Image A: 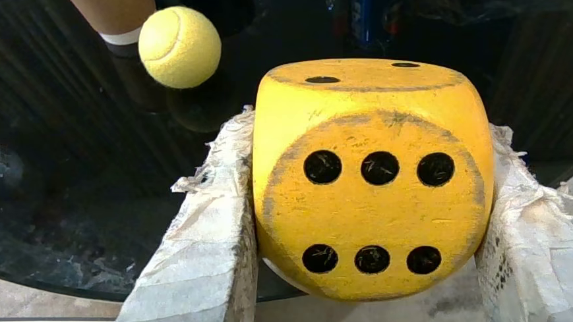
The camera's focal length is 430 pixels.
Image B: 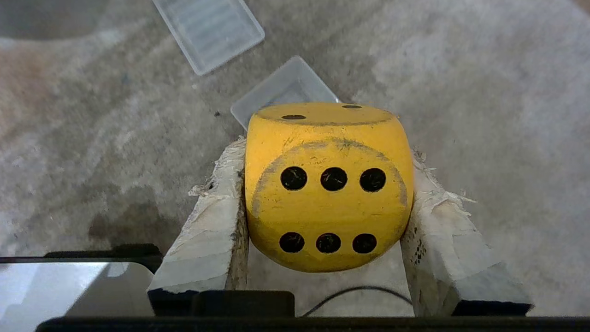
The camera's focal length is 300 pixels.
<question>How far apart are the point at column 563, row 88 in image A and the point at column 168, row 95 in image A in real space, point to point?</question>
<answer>About 33.7 centimeters</answer>
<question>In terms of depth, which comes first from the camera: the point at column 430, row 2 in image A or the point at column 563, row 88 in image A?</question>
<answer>The point at column 563, row 88 in image A</answer>
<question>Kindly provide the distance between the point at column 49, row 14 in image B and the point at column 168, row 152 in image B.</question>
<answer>About 49.6 centimeters</answer>
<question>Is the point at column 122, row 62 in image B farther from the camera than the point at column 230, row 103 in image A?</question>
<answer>Yes</answer>
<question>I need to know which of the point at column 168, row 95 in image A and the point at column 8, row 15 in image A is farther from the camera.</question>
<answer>The point at column 8, row 15 in image A</answer>
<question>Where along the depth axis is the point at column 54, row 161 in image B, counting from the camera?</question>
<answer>About 67.2 centimeters</answer>
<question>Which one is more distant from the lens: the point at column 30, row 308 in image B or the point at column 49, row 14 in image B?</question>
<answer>The point at column 49, row 14 in image B</answer>
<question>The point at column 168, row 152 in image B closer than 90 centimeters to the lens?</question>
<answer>Yes</answer>
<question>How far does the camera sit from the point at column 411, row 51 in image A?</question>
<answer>About 37.4 centimeters</answer>
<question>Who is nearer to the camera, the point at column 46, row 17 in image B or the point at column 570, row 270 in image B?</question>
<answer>The point at column 570, row 270 in image B</answer>
